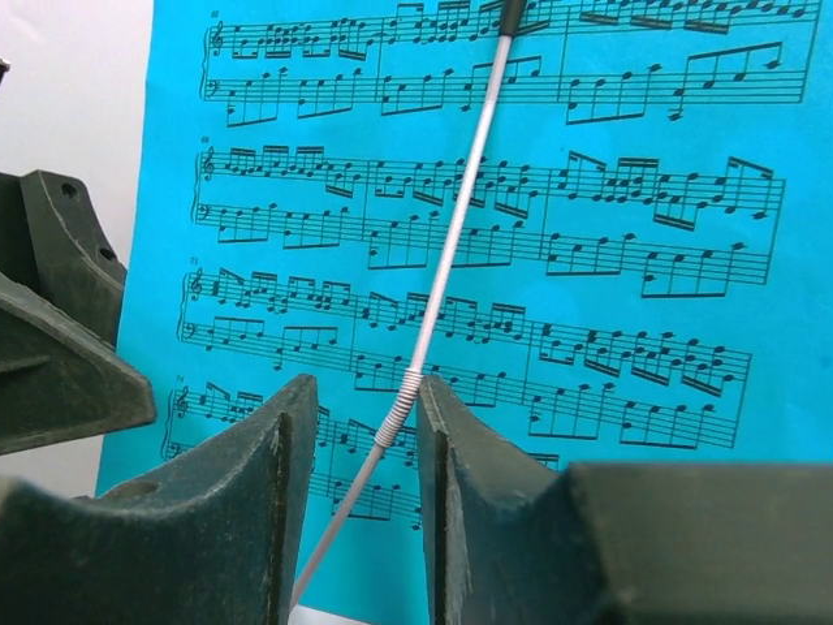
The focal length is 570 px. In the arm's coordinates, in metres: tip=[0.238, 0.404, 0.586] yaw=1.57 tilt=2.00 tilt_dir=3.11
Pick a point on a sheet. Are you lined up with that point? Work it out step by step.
Sheet: pixel (677, 240)
Going straight down, the gripper lands at: (372, 471)
Gap right in the image: about 0.076 m
Gap up in the image: about -0.004 m
Image right, in the arm's axes = (cos(yaw), sin(yaw)) = (cos(1.57), sin(1.57)) = (0.001, 1.000)
Image up, in the arm's axes = (-sin(yaw), cos(yaw)) = (-1.000, 0.001)
Move = gap right * image right + gap up * image up = 0.076 * (0.001, 1.000) + (-0.004) * (-1.000, 0.001) = (0.004, 0.076) m
Goal = tip + move = (0.238, 0.404) + (0.004, 0.076) = (0.242, 0.480) m
Length of the move = sqrt(0.004^2 + 0.076^2) = 0.076 m
Lined up (within 0.02 m)? 0.076 >= 0.02, so no
